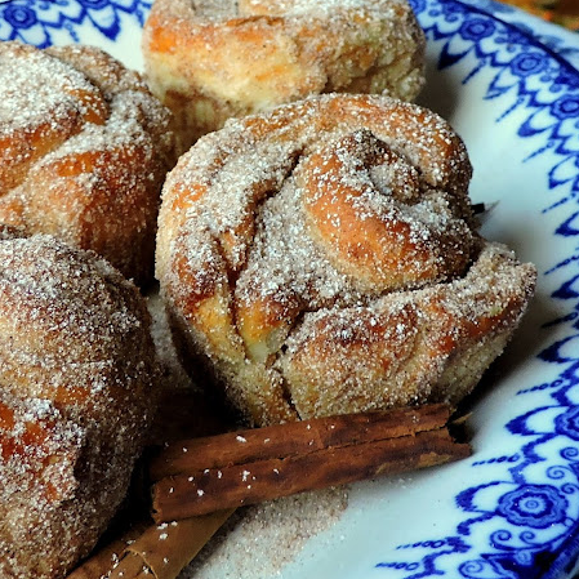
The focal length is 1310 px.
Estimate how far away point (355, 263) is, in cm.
28.9
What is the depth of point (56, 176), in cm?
32.6
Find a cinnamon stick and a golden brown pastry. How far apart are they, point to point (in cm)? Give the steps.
Cinnamon stick: pixel (297, 458), depth ≈ 28.3 cm
Golden brown pastry: pixel (334, 262), depth ≈ 29.1 cm
Difference across the image ≈ 4.3 cm
Depth difference = 29.1 - 28.3 = 0.8 cm
Straight-line distance = √(difference across the image² + depth difference²) = √(4.3² + 0.8²) = 4.4 cm
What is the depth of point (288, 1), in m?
0.37
